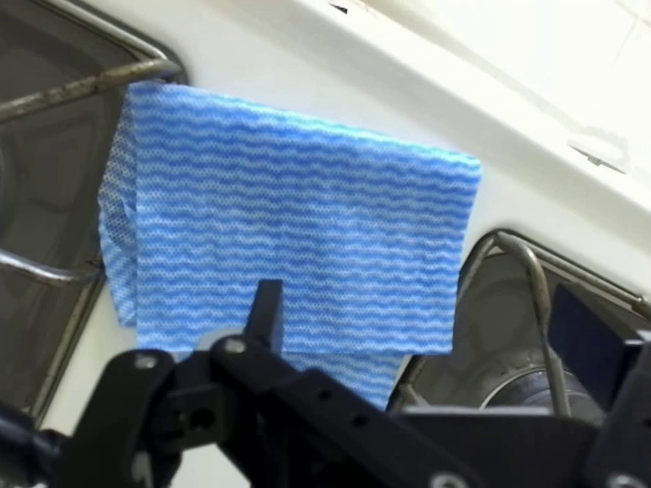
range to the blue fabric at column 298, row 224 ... 24.8 cm
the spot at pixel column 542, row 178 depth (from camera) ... 27.0 cm
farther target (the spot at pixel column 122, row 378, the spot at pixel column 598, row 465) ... the spot at pixel column 122, row 378
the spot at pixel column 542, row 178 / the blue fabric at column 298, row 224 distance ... 13.5 cm
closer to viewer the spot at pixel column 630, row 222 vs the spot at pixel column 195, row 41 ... the spot at pixel column 195, row 41
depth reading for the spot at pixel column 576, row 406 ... 29.7 cm
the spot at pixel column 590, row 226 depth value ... 28.5 cm
